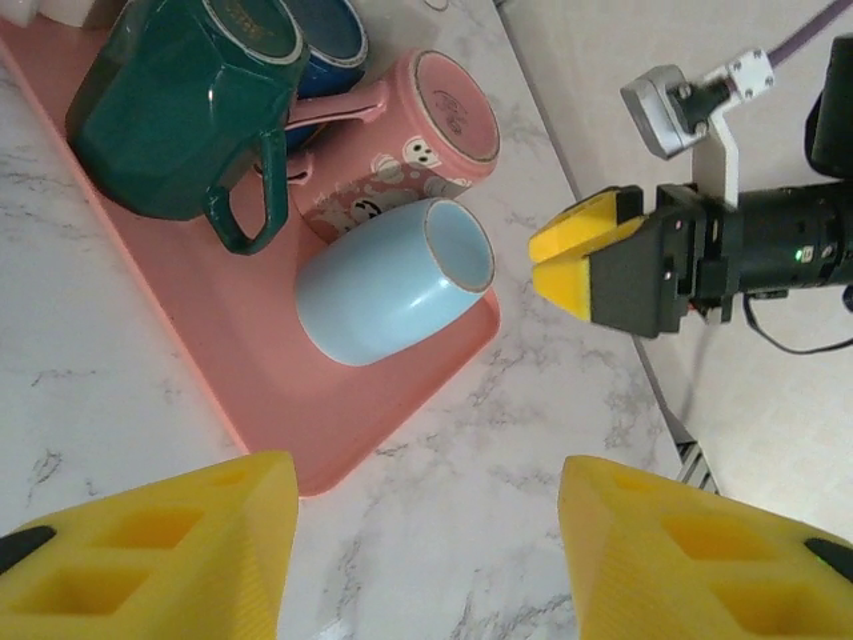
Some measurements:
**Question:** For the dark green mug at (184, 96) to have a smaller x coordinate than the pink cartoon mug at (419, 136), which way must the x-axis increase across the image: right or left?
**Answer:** right

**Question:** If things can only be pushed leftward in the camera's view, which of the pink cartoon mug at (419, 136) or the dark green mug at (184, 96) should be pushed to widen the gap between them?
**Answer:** the dark green mug

